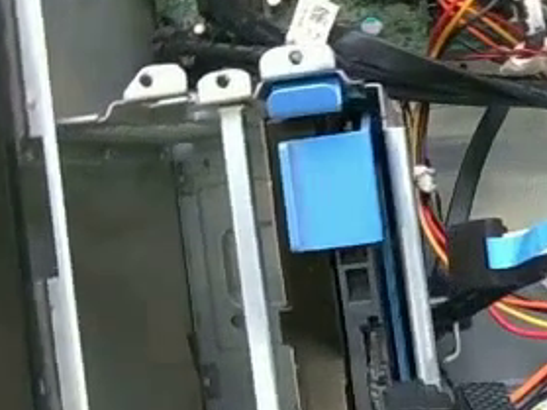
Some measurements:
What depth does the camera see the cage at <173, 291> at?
325 mm.
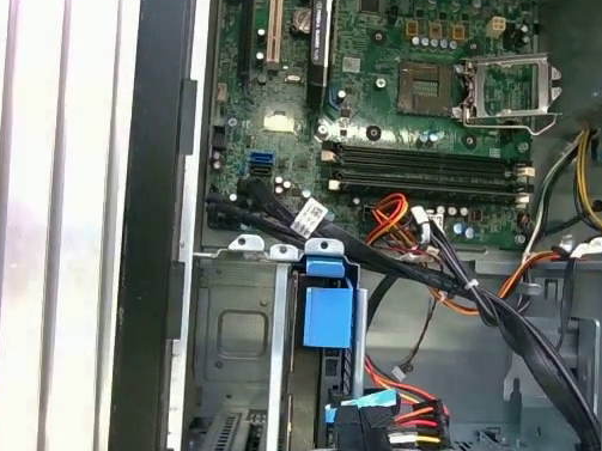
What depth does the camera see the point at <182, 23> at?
200 mm.
